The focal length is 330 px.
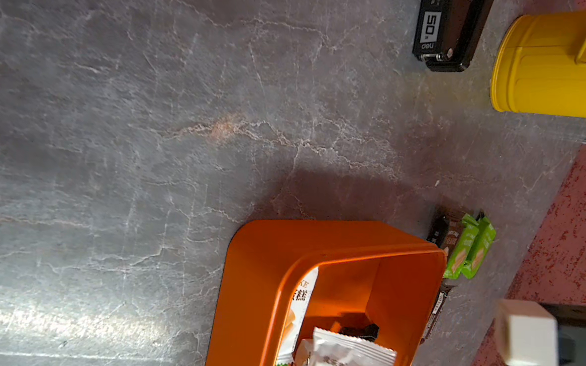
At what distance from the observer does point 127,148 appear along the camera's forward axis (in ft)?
0.508

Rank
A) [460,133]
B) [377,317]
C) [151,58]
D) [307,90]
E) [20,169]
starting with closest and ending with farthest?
[20,169] < [151,58] < [307,90] < [377,317] < [460,133]

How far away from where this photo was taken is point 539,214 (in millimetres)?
679

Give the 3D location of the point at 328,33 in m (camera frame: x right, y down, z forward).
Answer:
(0.020, -0.088, 0.226)

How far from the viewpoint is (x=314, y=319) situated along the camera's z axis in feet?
0.966

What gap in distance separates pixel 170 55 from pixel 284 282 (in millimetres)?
121

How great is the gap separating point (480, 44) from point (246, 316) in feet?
1.085

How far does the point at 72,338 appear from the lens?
154 millimetres

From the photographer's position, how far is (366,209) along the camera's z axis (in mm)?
308

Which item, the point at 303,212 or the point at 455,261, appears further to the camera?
the point at 455,261

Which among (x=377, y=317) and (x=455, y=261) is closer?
(x=377, y=317)

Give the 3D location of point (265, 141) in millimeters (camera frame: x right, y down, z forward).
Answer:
(-19, -24, 212)

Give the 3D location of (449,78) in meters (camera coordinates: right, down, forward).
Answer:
(0.139, -0.088, 0.341)

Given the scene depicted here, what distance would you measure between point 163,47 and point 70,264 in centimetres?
10.8

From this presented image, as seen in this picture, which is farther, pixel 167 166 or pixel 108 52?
pixel 167 166

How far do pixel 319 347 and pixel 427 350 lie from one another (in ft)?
1.129

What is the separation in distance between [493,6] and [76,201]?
39.2 centimetres

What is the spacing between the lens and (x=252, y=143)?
0.674 feet

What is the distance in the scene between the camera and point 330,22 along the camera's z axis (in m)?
0.225

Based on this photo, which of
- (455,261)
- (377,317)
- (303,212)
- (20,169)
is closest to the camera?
(20,169)

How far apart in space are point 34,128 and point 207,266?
4.64 inches

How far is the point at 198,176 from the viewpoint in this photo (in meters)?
0.185

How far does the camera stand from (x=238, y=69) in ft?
0.615
